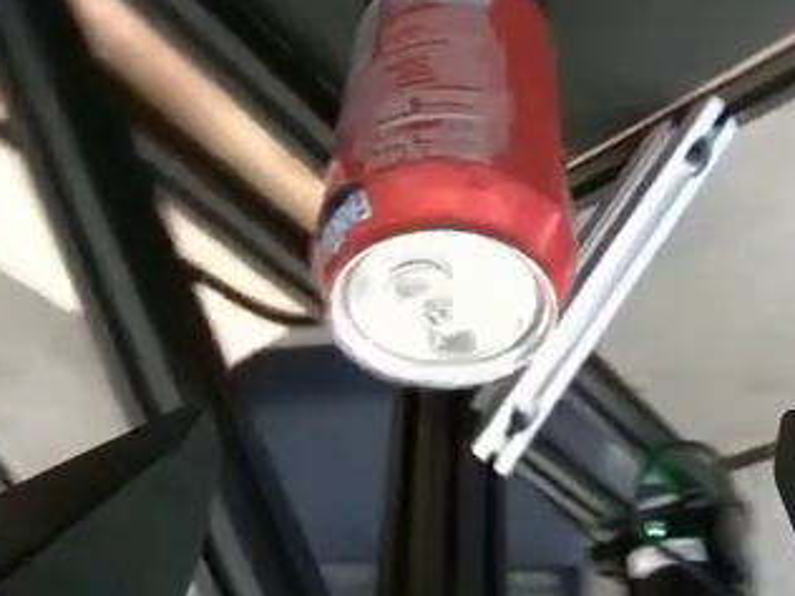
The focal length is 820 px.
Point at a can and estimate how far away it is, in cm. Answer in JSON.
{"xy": [444, 247], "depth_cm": 19.0}
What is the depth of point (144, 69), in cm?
30.1
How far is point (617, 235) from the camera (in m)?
0.286
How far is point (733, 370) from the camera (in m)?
1.817
